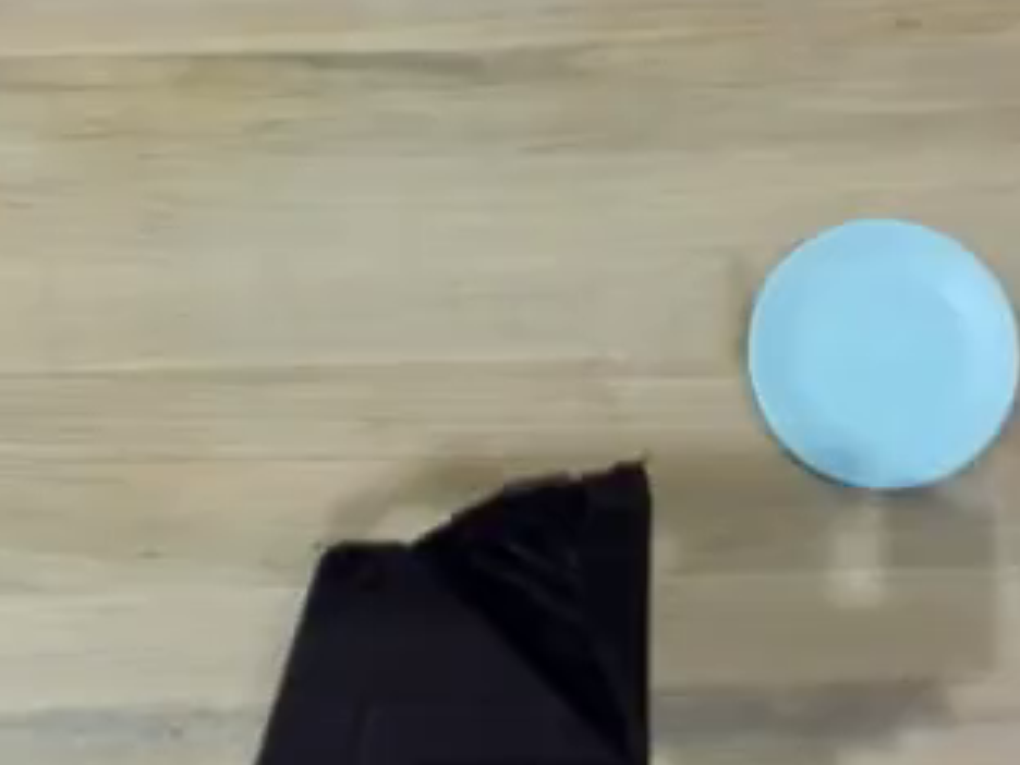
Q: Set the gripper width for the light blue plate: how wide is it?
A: 11.3cm.
